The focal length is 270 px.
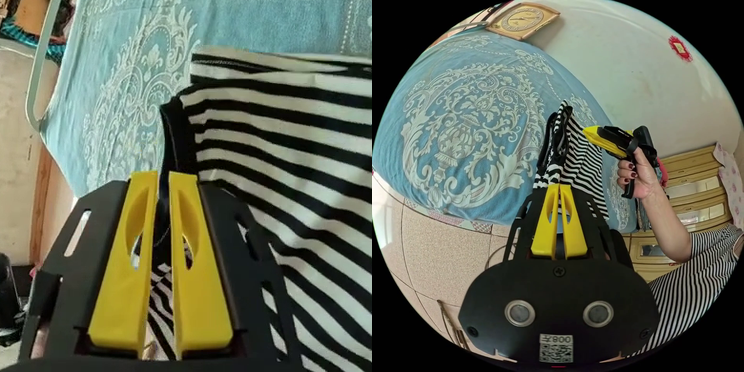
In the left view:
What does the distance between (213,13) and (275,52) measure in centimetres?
10.6

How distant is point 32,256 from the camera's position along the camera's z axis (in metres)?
3.252

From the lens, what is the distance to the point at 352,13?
150mm

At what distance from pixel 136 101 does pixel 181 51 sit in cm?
10.8

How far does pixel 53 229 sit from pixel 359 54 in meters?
3.180

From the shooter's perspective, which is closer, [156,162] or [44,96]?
[156,162]

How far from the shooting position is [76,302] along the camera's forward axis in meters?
0.063

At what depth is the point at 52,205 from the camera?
282.1 cm

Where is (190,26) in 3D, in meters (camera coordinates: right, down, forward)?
(0.009, -0.191, 0.288)

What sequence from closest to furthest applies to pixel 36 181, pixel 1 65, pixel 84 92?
1. pixel 84 92
2. pixel 1 65
3. pixel 36 181

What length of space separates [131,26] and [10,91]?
101.12 inches

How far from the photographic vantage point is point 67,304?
0.206 ft

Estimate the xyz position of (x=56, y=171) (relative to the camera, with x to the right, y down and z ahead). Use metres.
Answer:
(-1.434, -0.151, 2.724)

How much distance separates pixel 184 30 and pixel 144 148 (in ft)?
0.523

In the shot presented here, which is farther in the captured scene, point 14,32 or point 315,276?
point 14,32

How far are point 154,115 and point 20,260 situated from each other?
3791 mm

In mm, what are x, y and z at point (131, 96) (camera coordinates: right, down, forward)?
(-81, -135, 383)

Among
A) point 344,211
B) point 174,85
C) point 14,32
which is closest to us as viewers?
point 344,211

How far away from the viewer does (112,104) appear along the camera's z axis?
1.413ft

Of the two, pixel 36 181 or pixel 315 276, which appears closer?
pixel 315 276

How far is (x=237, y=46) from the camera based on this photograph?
23.4 cm

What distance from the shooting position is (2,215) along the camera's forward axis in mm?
2778

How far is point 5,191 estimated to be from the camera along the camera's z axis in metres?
2.683
